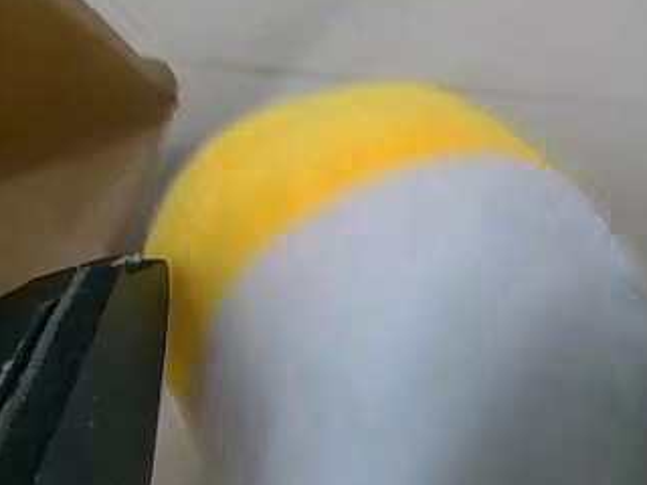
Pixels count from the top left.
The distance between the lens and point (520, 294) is 0.083 m.
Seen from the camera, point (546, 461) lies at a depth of 0.078 m.
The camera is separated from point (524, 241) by 0.087 m.
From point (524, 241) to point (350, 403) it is 0.026 m.
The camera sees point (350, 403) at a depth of 0.080 m.
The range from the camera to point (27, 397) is 0.064 m.
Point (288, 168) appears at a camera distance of 0.102 m.
